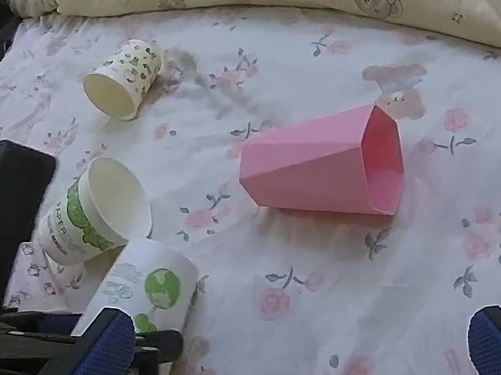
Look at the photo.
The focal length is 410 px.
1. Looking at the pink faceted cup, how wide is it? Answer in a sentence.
To grasp the pink faceted cup, the gripper must open about 6.3cm.
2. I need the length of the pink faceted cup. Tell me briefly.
End to end, the pink faceted cup spans about 11.0cm.
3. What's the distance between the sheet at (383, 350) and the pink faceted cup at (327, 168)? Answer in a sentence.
The Euclidean distance from the sheet to the pink faceted cup measures 10.9cm.
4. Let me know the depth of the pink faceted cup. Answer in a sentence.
The z-distance from the camera to the pink faceted cup is 23.5cm.
